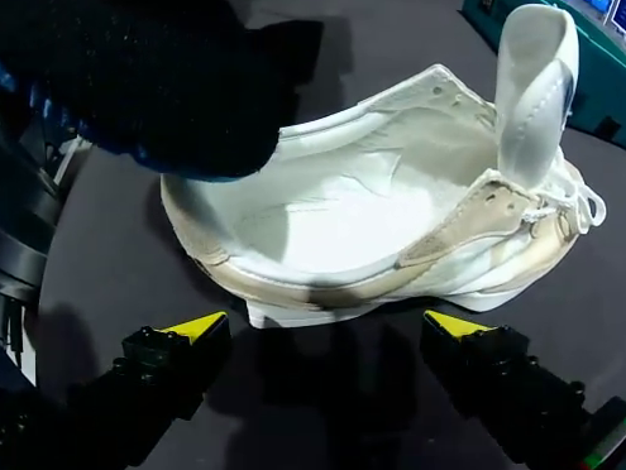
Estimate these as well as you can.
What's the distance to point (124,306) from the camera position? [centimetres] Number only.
18.2
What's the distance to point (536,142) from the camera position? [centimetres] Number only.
5.7
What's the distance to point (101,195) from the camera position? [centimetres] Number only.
23.1
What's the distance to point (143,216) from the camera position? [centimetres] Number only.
21.3
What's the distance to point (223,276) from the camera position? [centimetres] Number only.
9.5
